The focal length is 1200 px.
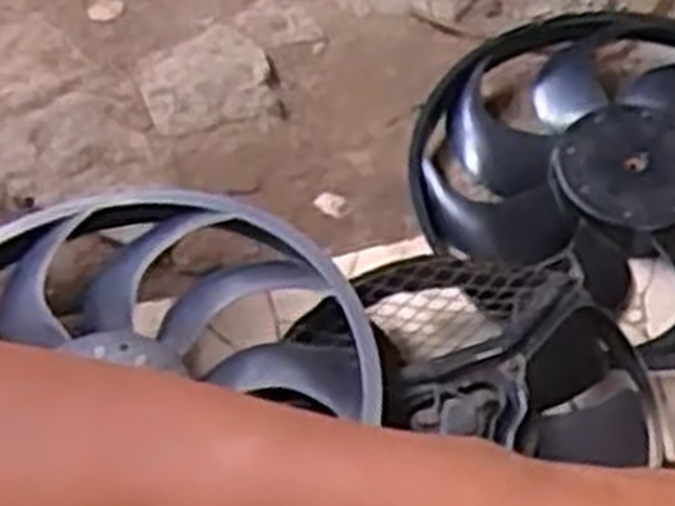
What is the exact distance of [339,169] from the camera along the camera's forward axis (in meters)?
1.066

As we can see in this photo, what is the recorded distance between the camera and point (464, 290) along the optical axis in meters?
0.908

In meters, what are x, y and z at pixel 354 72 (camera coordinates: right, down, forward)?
(0.020, -0.168, 1.155)

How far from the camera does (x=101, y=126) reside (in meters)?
1.057

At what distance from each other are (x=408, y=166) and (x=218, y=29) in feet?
0.769

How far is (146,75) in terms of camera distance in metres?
1.102

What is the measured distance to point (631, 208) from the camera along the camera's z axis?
38.58 inches

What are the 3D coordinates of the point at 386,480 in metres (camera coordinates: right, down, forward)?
(0.013, 0.059, 0.308)

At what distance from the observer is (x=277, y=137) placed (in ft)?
3.547

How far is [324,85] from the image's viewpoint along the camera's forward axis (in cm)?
114.3

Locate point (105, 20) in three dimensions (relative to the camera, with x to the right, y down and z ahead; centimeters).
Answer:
(-20.8, -21.1, 117.3)

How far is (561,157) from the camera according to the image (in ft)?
3.392

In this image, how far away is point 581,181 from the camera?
1013 millimetres

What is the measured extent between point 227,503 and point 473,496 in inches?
2.50
